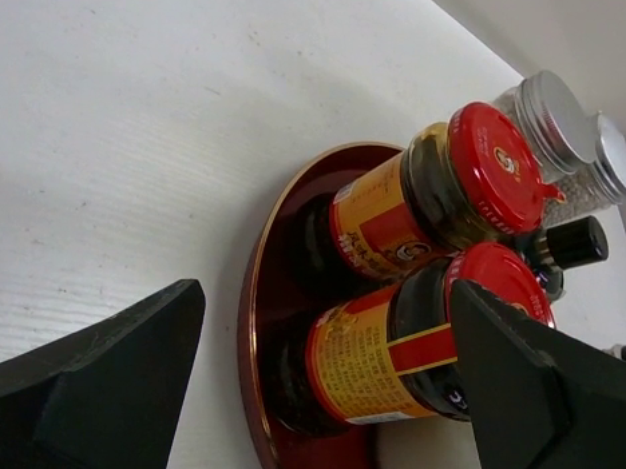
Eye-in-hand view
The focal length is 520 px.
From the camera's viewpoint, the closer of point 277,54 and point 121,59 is point 121,59.
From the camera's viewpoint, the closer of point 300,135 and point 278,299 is point 278,299.
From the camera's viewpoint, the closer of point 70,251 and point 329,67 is point 70,251.
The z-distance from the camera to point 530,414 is 89 millimeters.
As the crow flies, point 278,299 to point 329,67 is 210 millimeters.
